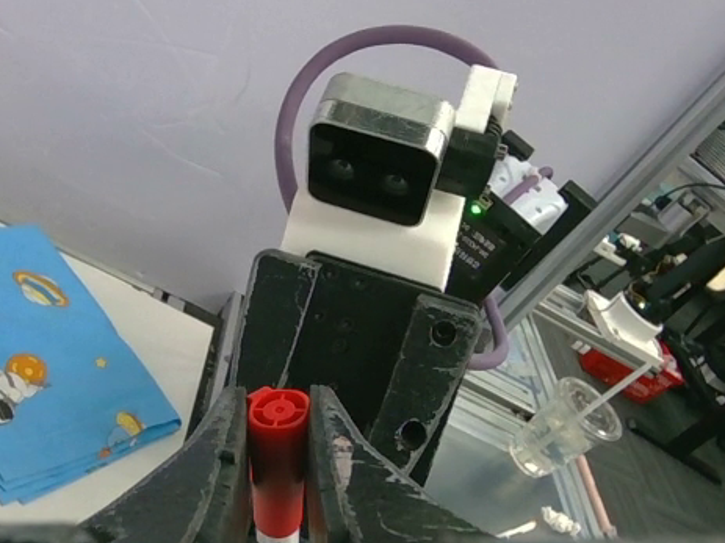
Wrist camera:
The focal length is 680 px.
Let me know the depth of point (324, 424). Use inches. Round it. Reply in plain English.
The distance between the lens and point (324, 424) is 4 in.
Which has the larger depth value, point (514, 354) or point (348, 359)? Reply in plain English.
Of point (514, 354) and point (348, 359), the one farther from the camera is point (514, 354).
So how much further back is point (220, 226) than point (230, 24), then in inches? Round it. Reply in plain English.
Point (220, 226) is farther from the camera than point (230, 24) by 5 in.
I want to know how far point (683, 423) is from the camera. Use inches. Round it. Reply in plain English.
Point (683, 423) lies at roughly 148 in from the camera.
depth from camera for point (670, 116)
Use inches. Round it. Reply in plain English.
The distance between the lens and point (670, 116) is 29 in.
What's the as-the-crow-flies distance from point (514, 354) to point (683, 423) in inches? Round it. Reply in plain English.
Straight-line distance, point (514, 354) to point (683, 423): 120 in.
